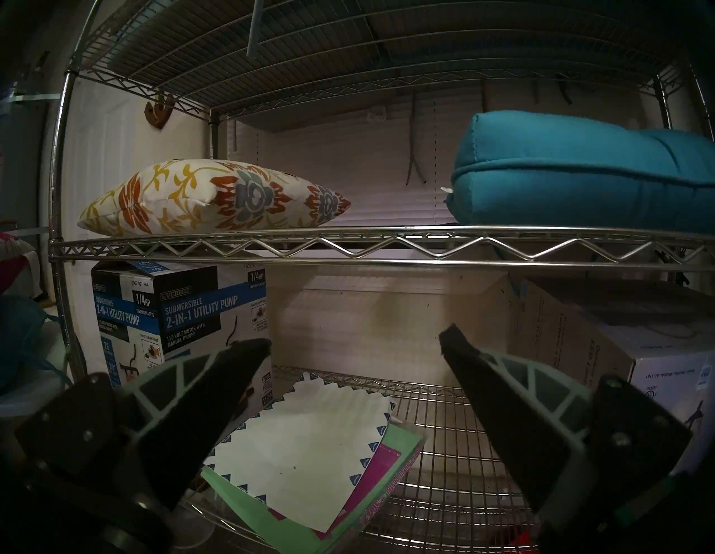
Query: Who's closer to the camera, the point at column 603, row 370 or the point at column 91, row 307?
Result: the point at column 603, row 370
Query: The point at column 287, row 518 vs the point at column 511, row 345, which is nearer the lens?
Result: the point at column 287, row 518
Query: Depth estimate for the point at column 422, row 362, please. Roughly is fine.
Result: 29 inches
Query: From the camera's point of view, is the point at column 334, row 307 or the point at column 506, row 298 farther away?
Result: the point at column 334, row 307
